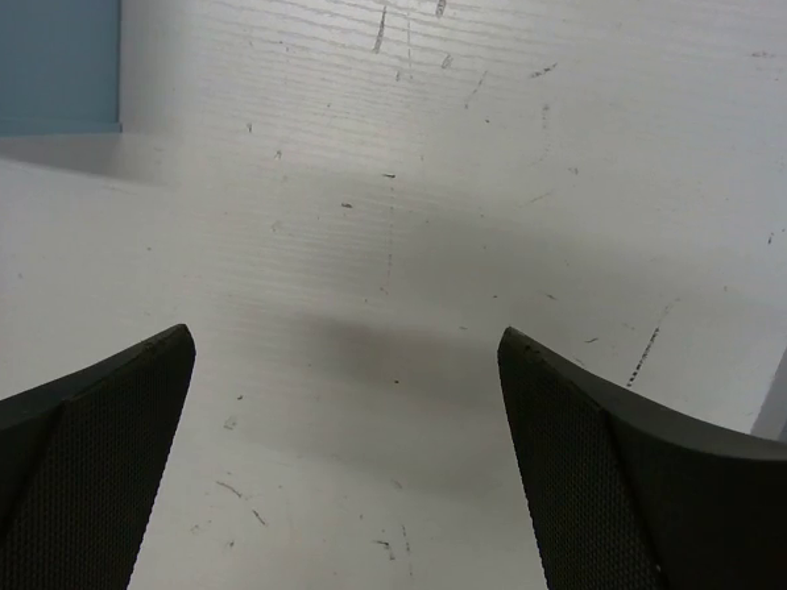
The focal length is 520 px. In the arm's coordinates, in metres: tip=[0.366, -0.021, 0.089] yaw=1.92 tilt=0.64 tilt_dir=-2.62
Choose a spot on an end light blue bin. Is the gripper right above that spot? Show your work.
End light blue bin: pixel (29, 23)
Where the gripper would land: (374, 273)
Offset right in the image: about -0.107 m
Offset up in the image: about 0.092 m
Image right, in the arm's axes = (cos(yaw), sin(yaw)) = (cos(1.92), sin(1.92)) = (-0.342, 0.940)
Image up, in the arm's axes = (-sin(yaw), cos(yaw)) = (-0.940, -0.342)
Move = offset right * image right + offset up * image up = -0.107 * (-0.342, 0.940) + 0.092 * (-0.940, -0.342) = (-0.050, -0.132) m
Goal = tip + move = (0.366, -0.021) + (-0.050, -0.132) = (0.316, -0.153) m
Length of the move = sqrt((-0.050)^2 + (-0.132)^2) = 0.141 m
Lined up (within 0.02 m)? 0.141 >= 0.02, so no
